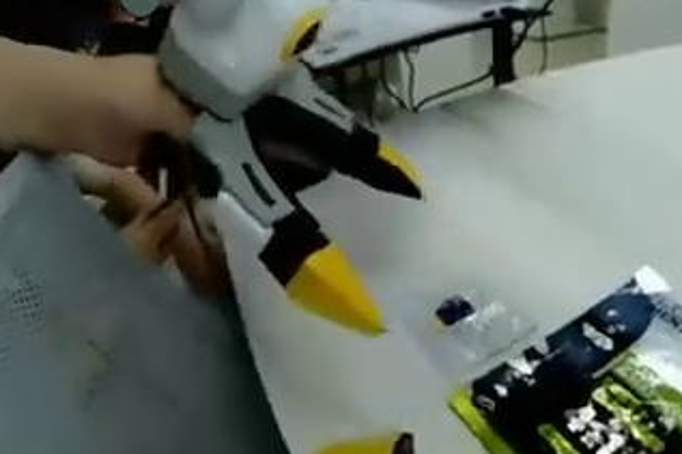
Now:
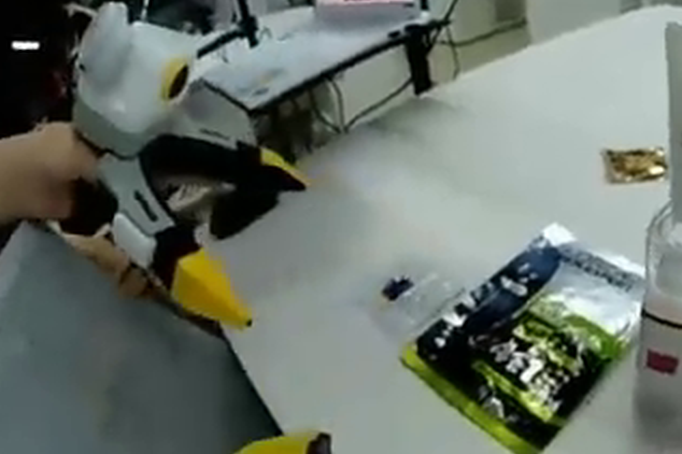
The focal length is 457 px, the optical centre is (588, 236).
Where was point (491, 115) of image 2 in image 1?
[579, 122]
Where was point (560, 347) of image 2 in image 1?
[646, 423]
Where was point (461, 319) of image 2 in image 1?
[530, 366]
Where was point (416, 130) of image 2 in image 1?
[492, 123]
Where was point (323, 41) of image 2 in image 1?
[406, 9]
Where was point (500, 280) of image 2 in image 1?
[581, 326]
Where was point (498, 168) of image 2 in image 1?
[584, 186]
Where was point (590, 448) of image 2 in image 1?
out of view
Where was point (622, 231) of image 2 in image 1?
out of view
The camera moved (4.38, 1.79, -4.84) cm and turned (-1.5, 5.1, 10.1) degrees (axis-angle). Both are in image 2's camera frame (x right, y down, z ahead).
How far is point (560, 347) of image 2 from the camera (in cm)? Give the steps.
In image 1: (646, 423)
Lens distortion: too large to triangulate
Depth by eye ≈ 27.5 cm
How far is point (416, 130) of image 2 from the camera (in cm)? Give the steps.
In image 1: (492, 123)
Lens distortion: too large to triangulate
Depth by eye ≈ 54.8 cm
